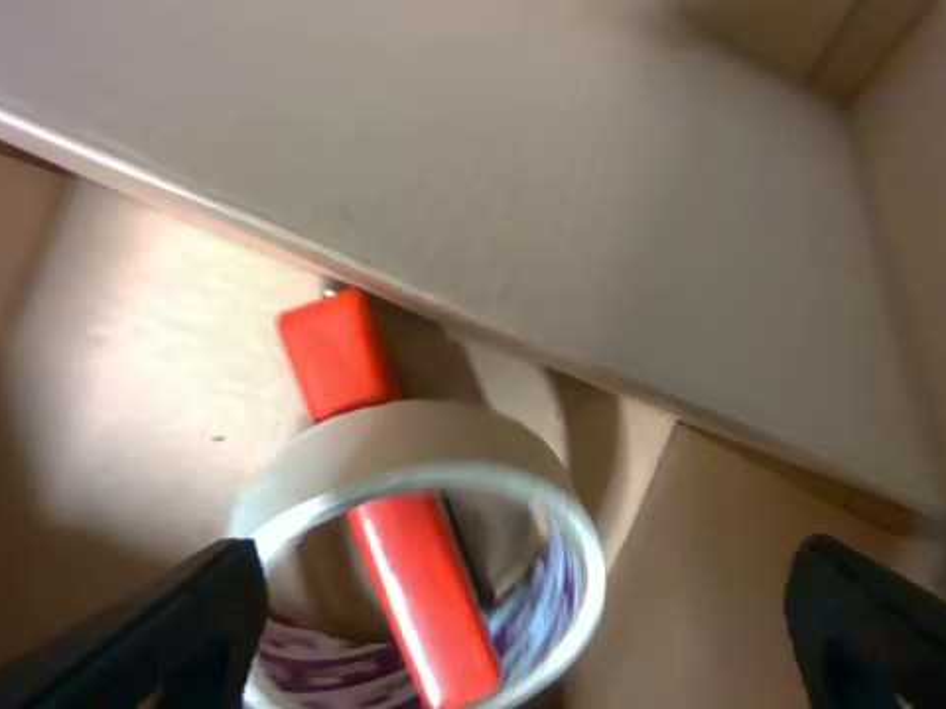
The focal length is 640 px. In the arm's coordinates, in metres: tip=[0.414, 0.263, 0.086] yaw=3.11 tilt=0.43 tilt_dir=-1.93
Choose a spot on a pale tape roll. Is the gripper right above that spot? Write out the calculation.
Pale tape roll: at (403, 446)
Where the gripper would land: (493, 510)
Gap right in the picture ≈ -0.019 m
Gap up in the picture ≈ 0.013 m
Picture right, in the arm's axes = (cos(yaw), sin(yaw)) = (cos(3.11), sin(3.11)) = (-1.000, 0.032)
Picture up, in the arm's axes = (-sin(yaw), cos(yaw)) = (-0.032, -1.000)
Move = gap right × picture right + gap up × picture up = -0.019 × (-1.000, 0.032) + 0.013 × (-0.032, -1.000) = (0.019, -0.014) m
New position = tip + move = (0.414, 0.263) + (0.019, -0.014) = (0.433, 0.249) m
Length of the move = √(0.019² + (-0.014)²) = 0.024 m
Lined up (within 0.02 m)? 0.024 ≥ 0.02, so no
